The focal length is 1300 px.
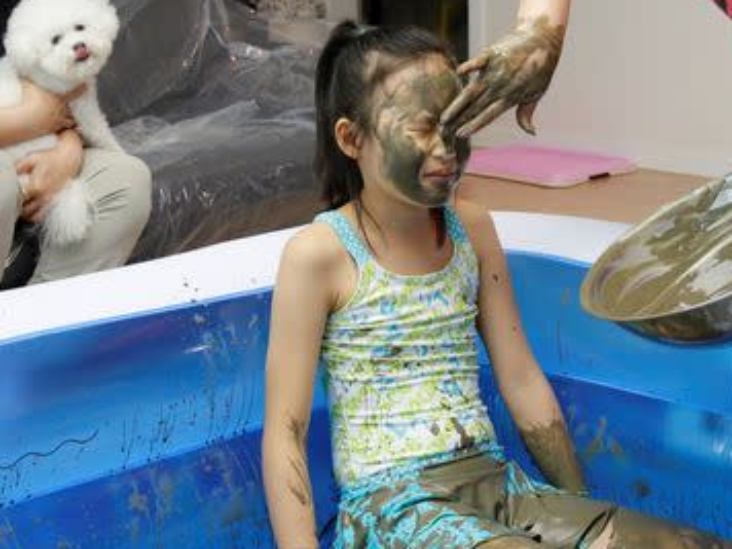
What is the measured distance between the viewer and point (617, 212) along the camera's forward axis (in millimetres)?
3804

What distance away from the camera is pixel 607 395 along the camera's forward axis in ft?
5.64

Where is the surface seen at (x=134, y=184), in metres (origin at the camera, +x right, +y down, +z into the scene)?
(-0.42, -0.16, 2.34)

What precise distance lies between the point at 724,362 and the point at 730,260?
24cm

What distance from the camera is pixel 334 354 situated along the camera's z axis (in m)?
1.47

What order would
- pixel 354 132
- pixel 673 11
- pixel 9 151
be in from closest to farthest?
pixel 354 132 → pixel 9 151 → pixel 673 11

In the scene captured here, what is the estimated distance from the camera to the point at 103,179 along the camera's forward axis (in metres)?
2.32

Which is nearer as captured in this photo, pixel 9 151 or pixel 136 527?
pixel 136 527

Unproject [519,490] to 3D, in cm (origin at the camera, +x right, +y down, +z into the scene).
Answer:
(17, 23, 143)

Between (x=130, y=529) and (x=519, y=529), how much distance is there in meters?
0.45

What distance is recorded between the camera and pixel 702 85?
13.9ft

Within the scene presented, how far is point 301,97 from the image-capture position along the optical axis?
3067mm

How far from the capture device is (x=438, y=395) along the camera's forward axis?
1.47 meters

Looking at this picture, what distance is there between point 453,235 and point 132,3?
5.94ft

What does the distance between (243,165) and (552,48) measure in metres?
1.34

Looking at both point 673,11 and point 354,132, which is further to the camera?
point 673,11

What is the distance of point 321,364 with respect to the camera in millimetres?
1544

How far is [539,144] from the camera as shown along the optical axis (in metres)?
4.83

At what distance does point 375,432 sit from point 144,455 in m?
0.29

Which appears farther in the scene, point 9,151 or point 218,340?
point 9,151

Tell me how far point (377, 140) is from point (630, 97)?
3269 millimetres

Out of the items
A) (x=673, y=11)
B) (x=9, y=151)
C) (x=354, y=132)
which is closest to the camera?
(x=354, y=132)

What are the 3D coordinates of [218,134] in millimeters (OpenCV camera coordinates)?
(-314, -299, 2772)
